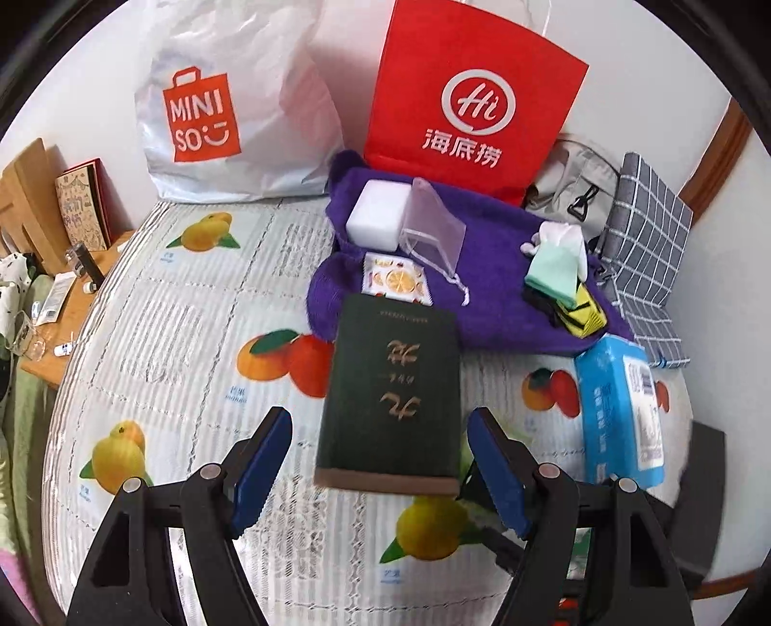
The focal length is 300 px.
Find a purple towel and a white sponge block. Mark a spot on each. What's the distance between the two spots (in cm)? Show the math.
Purple towel: at (507, 266), depth ≈ 32.5 cm
White sponge block: at (373, 227), depth ≈ 26.7 cm
Difference across the image ≈ 15.9 cm
Depth difference = 32.5 − 26.7 = 5.8 cm
Distance = √(difference across the image² + depth difference²) = √(15.9² + 5.8²) = 16.9 cm
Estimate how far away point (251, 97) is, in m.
0.171
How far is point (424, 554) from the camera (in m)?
0.165
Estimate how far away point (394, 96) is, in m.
0.245
